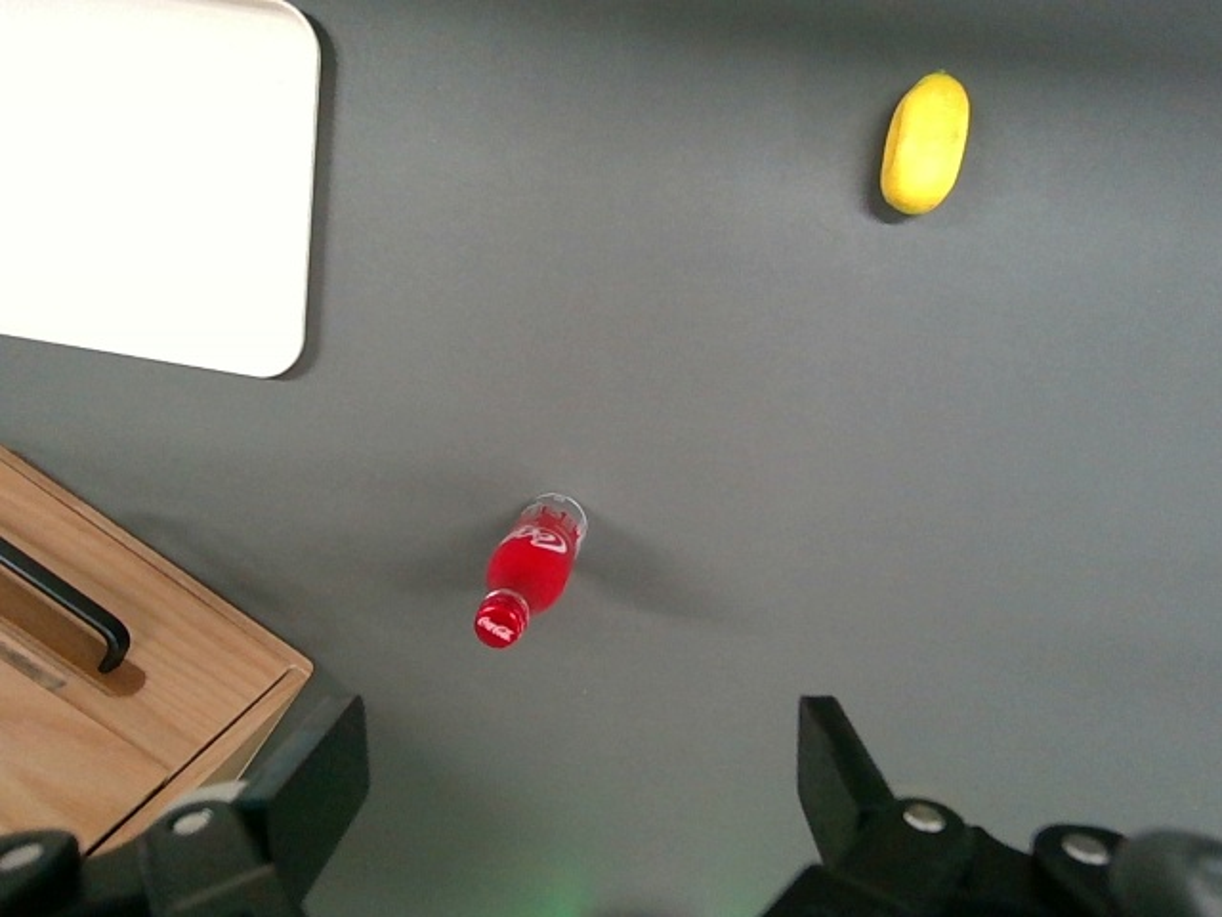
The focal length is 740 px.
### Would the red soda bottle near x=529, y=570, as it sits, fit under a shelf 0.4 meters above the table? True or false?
True

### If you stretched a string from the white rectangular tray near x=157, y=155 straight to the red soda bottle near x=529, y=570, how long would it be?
Roughly 0.42 meters

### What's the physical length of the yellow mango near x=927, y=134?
Roughly 0.09 meters

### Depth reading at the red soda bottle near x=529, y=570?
Roughly 0.46 meters

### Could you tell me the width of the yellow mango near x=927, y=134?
Roughly 0.05 meters

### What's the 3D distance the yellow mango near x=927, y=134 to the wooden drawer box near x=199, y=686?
Roughly 0.64 meters

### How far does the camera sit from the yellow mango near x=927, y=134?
Roughly 0.47 meters

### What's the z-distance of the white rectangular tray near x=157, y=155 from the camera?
Roughly 0.55 meters

